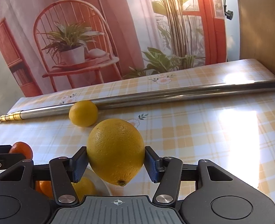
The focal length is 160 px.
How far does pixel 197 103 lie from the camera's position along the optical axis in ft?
1.061

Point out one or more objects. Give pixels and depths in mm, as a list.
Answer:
- large yellow lemon (115, 150): 114 mm

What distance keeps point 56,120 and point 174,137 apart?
0.293 m

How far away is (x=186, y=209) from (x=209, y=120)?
10.15 inches

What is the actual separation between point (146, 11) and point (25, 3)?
590 millimetres

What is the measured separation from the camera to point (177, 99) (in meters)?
0.330

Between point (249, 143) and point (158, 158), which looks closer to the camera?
point (158, 158)

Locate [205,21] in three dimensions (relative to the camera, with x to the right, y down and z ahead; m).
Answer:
(0.284, -0.357, 0.558)

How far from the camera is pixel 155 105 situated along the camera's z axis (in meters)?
0.351

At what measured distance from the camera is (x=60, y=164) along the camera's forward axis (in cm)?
8.4

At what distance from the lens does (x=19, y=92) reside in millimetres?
1106

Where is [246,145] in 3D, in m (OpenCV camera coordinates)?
(0.178, 0.053, 0.223)

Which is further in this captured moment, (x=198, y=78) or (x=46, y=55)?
(x=46, y=55)

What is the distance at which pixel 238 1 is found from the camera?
0.371 metres

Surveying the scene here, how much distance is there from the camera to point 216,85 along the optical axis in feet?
1.031

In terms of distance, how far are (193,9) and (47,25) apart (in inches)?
25.95

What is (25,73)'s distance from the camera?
832 mm

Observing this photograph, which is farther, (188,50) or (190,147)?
(188,50)
